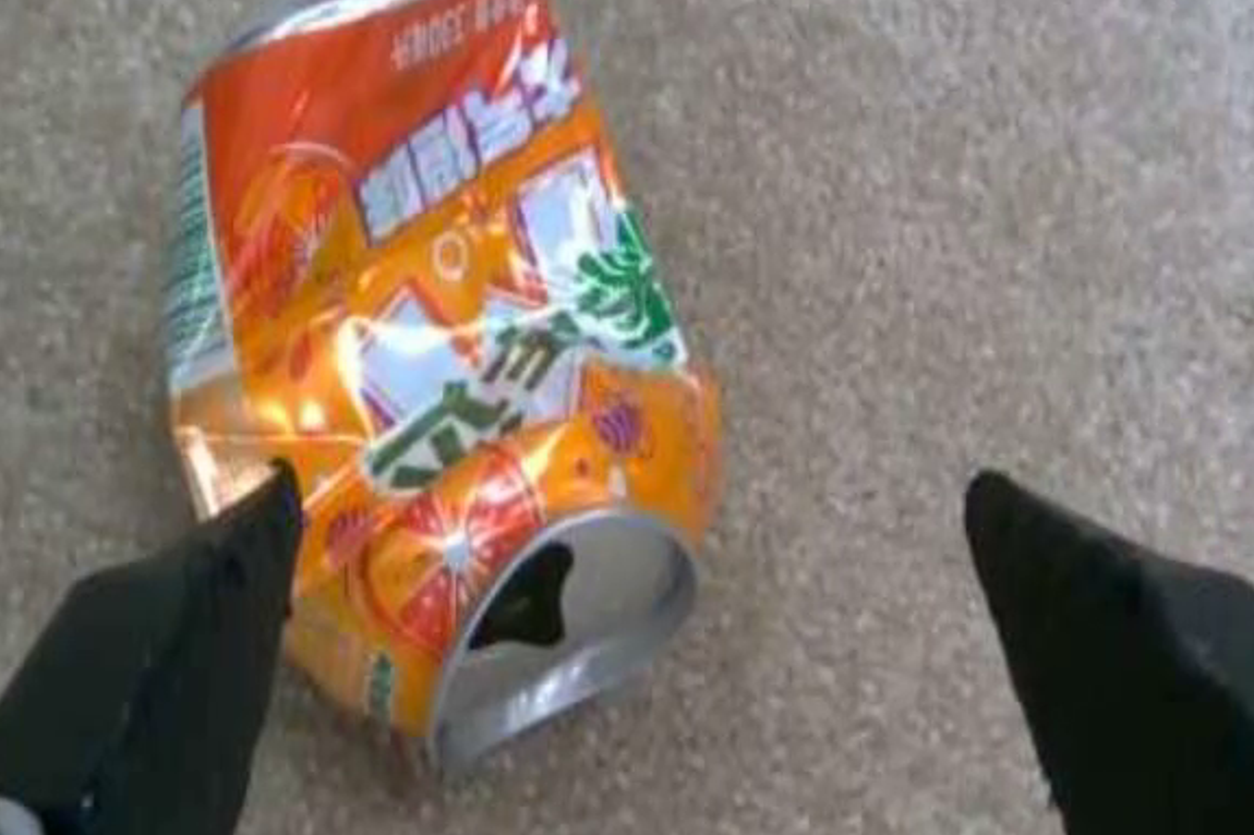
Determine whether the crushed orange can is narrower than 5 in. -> yep
